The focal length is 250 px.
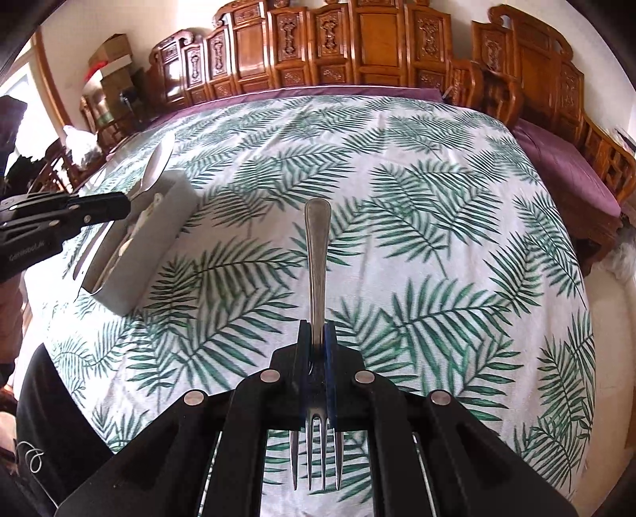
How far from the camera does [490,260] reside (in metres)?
0.205

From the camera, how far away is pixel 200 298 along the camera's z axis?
0.224m

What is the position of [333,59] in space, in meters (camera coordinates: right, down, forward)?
(0.083, -1.033, 0.879)

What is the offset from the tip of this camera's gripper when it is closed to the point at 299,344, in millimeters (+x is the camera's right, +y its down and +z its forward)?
(-8, -4, -28)

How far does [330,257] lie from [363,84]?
1.160 metres

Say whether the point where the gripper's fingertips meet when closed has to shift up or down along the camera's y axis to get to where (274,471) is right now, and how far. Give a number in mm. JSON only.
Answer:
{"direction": "down", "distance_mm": 111}

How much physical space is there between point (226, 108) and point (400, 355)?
31.07 inches

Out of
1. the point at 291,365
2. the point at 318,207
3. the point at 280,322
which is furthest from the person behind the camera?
the point at 280,322

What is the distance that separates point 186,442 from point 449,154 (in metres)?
0.431

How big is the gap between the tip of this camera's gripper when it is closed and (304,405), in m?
0.060

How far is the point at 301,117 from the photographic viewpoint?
17.56 inches

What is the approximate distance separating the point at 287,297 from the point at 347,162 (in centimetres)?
21.8

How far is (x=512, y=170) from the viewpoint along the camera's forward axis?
0.287 meters

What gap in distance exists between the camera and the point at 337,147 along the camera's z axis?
350 millimetres

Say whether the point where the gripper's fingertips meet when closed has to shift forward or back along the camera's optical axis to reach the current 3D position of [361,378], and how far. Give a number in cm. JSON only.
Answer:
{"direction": "back", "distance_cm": 5.0}

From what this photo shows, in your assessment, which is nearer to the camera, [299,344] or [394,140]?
[299,344]

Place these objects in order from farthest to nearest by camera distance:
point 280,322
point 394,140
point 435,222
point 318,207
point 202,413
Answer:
point 394,140
point 435,222
point 280,322
point 318,207
point 202,413

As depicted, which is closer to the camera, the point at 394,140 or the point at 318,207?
the point at 318,207

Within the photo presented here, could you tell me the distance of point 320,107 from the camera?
47.3 centimetres

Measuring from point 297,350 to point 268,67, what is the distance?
1.464 metres

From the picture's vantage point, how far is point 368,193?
0.911 feet

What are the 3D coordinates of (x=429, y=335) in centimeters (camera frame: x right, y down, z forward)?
(9.1, 5.4, 17.6)

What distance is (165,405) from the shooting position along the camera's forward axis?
0.537 feet

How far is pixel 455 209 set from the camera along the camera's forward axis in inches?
9.80

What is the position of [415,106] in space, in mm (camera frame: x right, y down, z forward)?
(228, -375, 442)

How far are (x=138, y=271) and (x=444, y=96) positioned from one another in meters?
1.152

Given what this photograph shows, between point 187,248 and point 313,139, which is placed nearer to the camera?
point 187,248
